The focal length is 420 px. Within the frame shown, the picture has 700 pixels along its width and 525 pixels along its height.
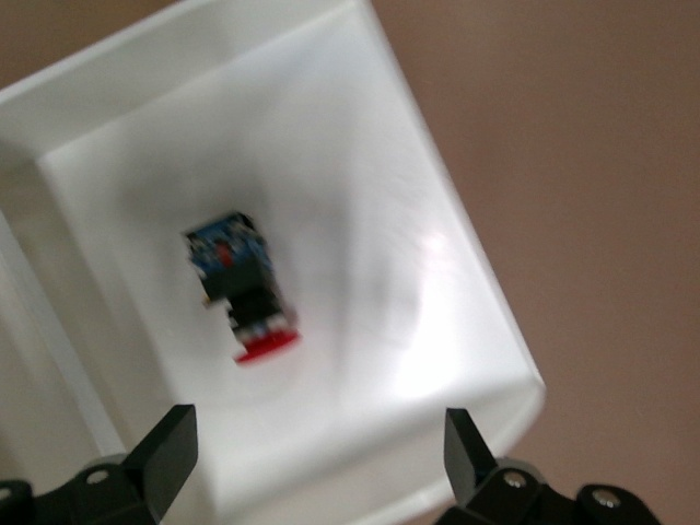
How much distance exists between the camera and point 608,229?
379 mm

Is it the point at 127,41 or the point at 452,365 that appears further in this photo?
the point at 452,365

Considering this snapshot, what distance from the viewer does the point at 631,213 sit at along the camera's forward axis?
14.86 inches

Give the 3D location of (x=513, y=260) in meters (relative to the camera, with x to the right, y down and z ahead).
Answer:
(0.146, -0.003, 0.384)

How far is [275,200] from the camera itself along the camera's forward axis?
25.4 cm

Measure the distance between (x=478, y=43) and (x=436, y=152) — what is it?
0.102 metres

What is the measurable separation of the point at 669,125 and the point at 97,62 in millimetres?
439

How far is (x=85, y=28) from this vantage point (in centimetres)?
31.3

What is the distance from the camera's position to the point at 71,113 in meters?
0.229

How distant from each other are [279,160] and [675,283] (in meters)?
0.369

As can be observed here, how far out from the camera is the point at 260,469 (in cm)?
26.7

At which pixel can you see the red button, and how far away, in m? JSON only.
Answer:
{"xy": [244, 298], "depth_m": 0.236}

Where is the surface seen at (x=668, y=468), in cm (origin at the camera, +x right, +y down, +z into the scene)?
(29.6, 19.2, 39.3)

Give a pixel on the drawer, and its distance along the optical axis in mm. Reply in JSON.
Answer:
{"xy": [436, 220], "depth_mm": 254}

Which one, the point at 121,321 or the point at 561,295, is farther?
the point at 561,295

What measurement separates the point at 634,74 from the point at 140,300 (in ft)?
1.436

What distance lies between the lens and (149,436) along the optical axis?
126mm

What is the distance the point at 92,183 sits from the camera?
0.832ft
